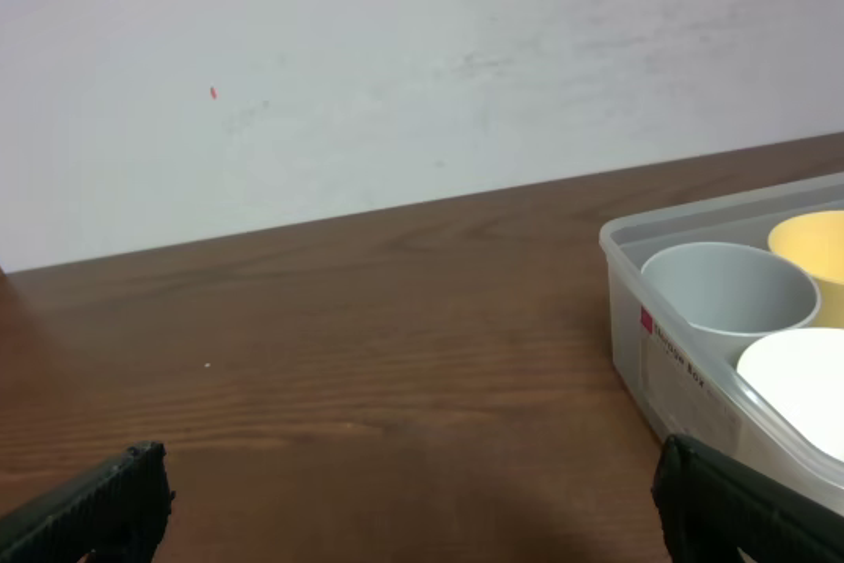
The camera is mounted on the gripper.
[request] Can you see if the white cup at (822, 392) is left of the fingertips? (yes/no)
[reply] No.
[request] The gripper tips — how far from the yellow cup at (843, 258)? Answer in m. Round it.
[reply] 0.30 m.
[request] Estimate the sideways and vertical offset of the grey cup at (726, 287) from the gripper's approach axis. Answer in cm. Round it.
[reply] 17 cm right and 5 cm down.
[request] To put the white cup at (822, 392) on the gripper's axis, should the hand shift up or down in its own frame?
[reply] Down.
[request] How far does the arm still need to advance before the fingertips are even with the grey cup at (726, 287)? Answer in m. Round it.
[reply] 0.17 m.
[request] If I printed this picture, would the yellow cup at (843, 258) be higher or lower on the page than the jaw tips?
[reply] Higher.
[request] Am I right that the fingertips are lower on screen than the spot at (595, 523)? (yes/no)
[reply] No.
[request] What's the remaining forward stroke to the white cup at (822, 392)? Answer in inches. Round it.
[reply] 3 in.
